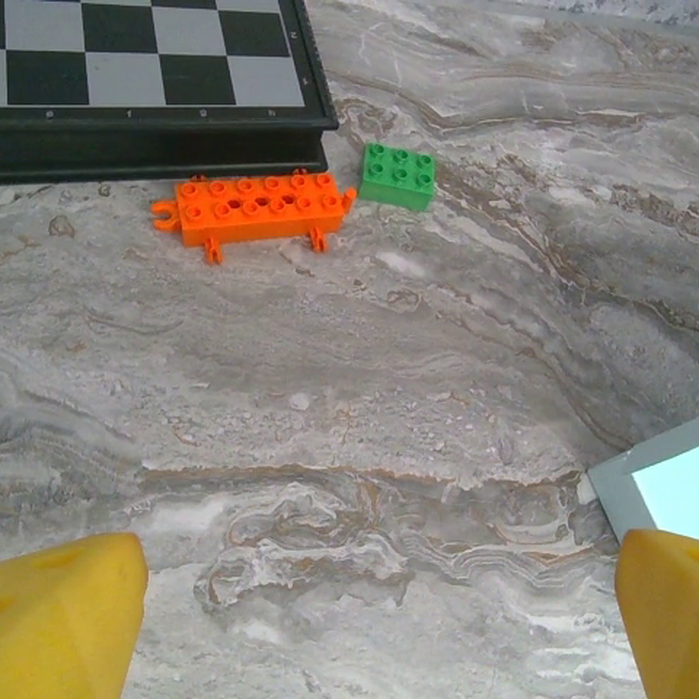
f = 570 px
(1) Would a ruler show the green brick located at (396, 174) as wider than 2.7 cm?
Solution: Yep.
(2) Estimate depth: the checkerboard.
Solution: ~32.5 cm.
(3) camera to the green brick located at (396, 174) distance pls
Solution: ~37.3 cm.
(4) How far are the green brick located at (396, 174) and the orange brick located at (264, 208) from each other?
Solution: ~9.2 cm.
